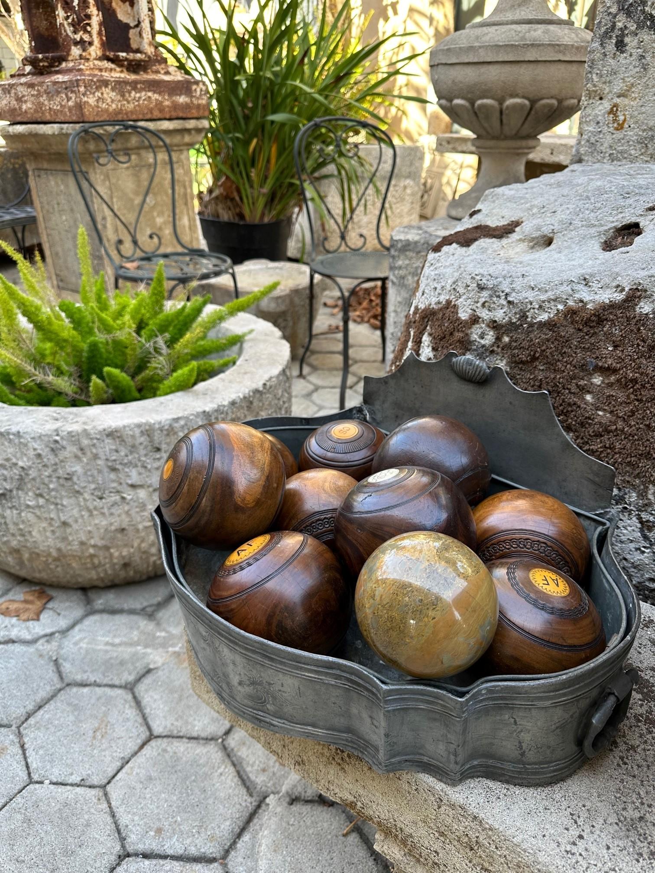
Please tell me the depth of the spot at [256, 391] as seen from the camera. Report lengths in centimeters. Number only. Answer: 137
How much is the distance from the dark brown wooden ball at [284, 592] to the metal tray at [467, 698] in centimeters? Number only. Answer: 19
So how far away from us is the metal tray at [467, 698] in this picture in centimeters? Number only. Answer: 76
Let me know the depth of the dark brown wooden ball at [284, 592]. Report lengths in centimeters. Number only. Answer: 83
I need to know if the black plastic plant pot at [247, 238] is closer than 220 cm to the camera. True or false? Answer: false
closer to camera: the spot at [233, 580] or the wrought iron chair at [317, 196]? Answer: spot at [233, 580]
